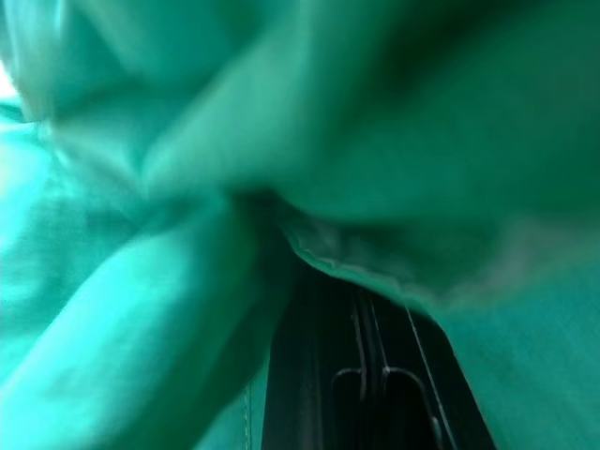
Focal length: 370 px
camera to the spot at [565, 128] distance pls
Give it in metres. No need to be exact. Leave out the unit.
0.07

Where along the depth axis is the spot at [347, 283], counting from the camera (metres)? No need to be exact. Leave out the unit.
0.06

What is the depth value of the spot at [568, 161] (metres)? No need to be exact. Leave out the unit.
0.08

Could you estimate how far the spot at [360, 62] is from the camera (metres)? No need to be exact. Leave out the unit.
0.06

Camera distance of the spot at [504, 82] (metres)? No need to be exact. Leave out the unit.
0.06

